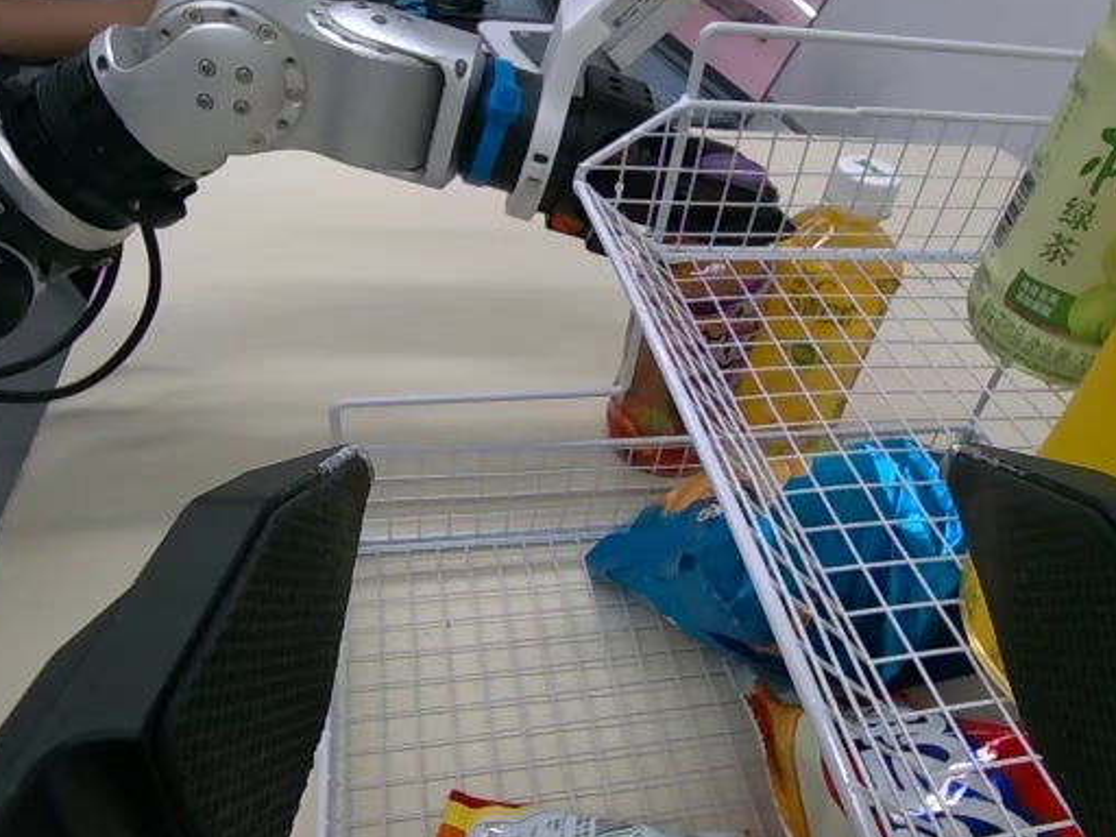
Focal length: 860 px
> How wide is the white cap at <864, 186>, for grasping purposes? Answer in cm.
2.9 centimetres
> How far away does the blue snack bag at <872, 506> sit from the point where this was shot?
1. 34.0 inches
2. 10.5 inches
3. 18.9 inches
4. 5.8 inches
2
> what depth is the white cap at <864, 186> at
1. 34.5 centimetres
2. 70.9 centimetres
1
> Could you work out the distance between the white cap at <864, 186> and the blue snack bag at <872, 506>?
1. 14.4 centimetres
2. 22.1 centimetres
1
